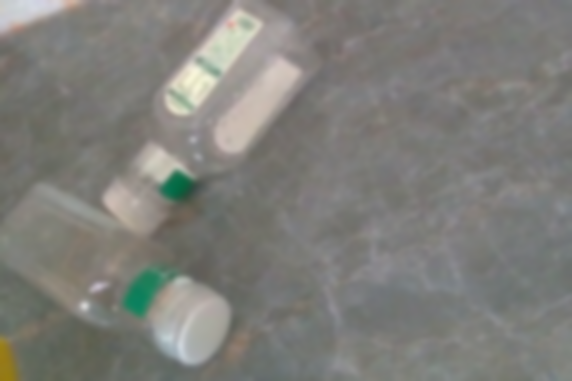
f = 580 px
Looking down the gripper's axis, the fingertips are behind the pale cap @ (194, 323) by 0.160 metres.
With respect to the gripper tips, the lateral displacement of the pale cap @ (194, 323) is 0.057 metres left.
